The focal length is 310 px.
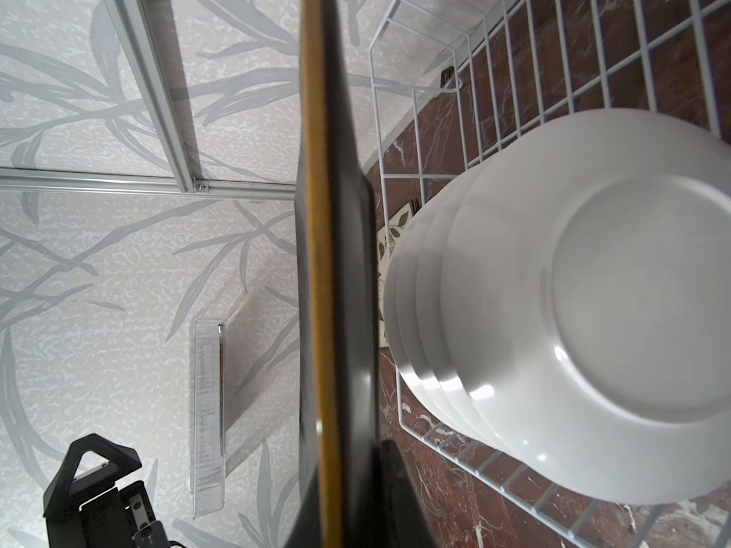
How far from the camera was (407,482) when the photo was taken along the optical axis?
2.69 inches

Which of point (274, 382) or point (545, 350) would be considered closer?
point (545, 350)

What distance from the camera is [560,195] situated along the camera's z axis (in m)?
0.157

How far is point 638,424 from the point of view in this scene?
0.480ft

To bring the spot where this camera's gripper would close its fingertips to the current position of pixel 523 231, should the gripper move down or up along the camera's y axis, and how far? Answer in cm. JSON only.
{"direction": "up", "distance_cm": 7.1}

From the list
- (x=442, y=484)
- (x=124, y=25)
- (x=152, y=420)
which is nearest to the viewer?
(x=124, y=25)

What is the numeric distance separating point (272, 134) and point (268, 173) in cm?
15.6

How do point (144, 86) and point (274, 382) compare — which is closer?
point (144, 86)

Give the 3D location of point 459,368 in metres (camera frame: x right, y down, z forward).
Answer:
(0.050, 0.048, 0.168)

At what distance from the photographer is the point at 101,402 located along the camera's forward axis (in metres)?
0.630

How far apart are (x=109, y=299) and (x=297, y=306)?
413 millimetres

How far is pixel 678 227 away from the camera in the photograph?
15.3cm

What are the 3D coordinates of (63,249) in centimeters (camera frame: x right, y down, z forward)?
(-64.6, -5.0, 63.9)

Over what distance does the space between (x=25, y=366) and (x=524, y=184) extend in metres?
0.900

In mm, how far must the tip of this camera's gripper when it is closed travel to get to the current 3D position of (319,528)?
40

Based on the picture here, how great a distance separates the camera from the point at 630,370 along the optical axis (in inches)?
5.71

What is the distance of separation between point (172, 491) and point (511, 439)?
2.605ft

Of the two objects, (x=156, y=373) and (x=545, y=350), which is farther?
(x=156, y=373)

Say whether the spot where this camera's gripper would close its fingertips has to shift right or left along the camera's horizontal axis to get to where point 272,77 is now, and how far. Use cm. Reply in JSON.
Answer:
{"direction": "left", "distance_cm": 13.8}

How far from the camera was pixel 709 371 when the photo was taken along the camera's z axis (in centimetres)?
14.5

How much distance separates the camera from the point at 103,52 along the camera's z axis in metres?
0.388

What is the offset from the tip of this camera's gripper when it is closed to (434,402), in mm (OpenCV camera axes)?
(51, 31, 119)

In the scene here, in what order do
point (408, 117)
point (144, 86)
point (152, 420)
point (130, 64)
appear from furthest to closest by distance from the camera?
point (152, 420) → point (408, 117) → point (144, 86) → point (130, 64)

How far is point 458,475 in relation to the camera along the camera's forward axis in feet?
1.484

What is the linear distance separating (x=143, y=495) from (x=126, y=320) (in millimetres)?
506

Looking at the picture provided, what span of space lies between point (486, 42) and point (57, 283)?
0.875 m

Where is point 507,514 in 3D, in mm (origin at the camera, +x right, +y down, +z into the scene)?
(170, 271, 374)
